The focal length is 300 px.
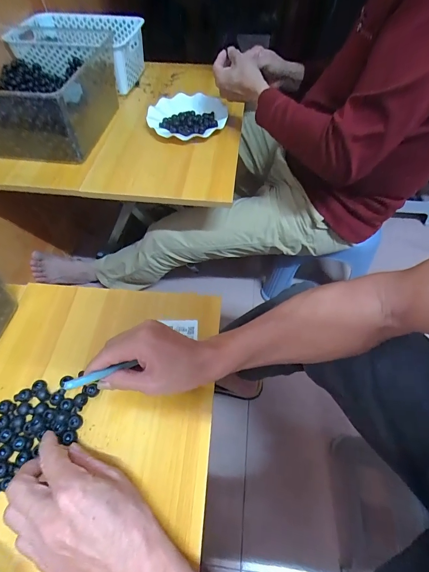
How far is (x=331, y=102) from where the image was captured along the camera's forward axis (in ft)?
2.115

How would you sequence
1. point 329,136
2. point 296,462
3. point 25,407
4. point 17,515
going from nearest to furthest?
1. point 17,515
2. point 25,407
3. point 329,136
4. point 296,462

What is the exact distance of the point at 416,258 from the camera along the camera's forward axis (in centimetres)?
125.1

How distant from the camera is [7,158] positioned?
621 mm

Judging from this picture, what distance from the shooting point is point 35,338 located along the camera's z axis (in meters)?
0.411

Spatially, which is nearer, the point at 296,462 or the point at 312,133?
the point at 312,133

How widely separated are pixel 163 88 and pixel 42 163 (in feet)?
1.363

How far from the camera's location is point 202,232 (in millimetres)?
702

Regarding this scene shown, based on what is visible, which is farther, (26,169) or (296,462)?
(296,462)

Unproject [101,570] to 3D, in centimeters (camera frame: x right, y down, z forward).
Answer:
(-8.7, 22.0, 23.0)

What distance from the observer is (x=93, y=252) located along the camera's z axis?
4.096ft

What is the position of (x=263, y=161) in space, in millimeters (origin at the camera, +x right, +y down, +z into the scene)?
(140, -355, 847)

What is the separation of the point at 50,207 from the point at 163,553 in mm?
1087

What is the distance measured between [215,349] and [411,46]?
492mm

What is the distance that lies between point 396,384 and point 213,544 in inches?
21.71

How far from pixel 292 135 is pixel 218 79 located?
0.629 ft

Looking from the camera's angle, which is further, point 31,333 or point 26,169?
point 26,169

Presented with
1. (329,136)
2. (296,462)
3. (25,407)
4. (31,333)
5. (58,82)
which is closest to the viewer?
(25,407)

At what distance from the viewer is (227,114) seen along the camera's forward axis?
68.4 cm

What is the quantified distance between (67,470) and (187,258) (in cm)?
56.2

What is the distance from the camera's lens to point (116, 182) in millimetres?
586

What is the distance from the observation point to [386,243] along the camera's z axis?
121.8 cm

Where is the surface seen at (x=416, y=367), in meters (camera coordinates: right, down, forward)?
(0.294, 0.118, 0.431)
